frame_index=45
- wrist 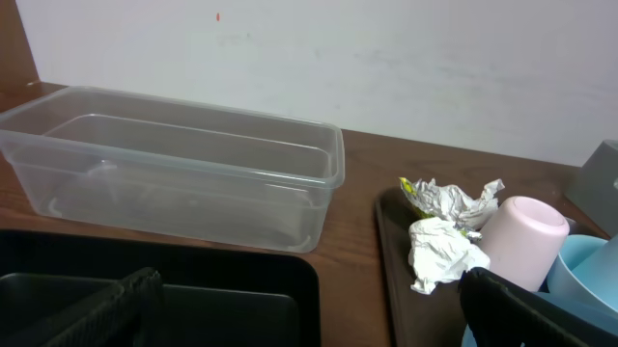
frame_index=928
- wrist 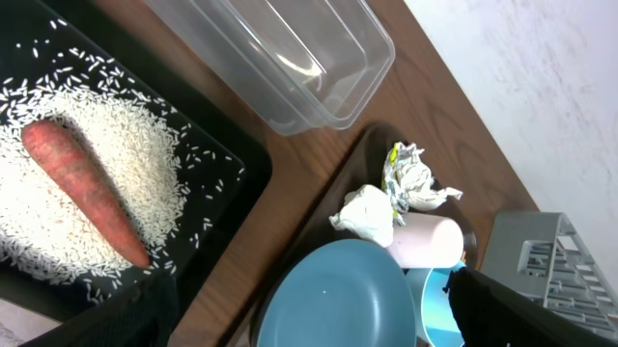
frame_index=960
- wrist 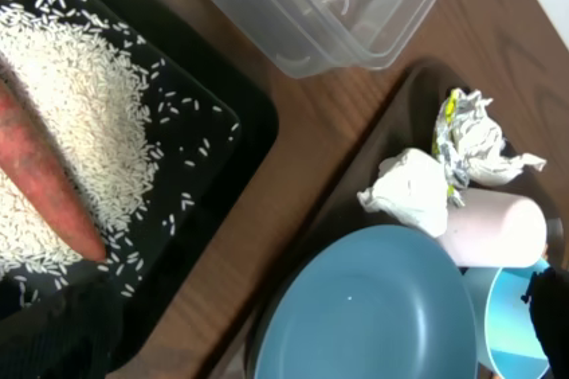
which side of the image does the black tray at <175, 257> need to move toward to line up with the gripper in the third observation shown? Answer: right
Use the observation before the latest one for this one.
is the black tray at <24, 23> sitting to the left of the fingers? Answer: yes
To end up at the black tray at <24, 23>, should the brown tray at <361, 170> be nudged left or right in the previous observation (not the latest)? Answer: left
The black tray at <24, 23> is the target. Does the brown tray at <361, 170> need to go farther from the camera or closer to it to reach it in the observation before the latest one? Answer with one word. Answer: closer
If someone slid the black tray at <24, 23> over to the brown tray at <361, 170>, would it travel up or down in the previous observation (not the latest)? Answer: down
